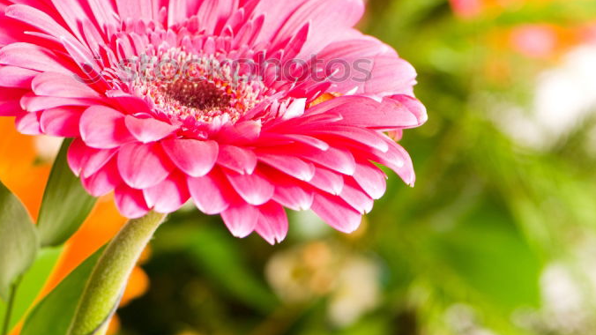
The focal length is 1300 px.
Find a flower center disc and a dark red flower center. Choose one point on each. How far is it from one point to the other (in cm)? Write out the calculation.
Flower center disc: pixel (195, 87), depth ~ 29.9 cm
Dark red flower center: pixel (197, 93), depth ~ 29.8 cm
Offset in the image plane ~ 0.2 cm
Depth offset = 29.9 - 29.8 = 0.1 cm
Distance = sqrt(offset in the image plane**2 + depth offset**2) = sqrt(0.2**2 + 0.1**2) = 0.2 cm
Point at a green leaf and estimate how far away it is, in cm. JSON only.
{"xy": [3, 232], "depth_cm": 27.3}
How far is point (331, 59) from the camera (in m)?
0.280
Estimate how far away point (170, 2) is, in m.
0.287
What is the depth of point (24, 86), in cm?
24.7
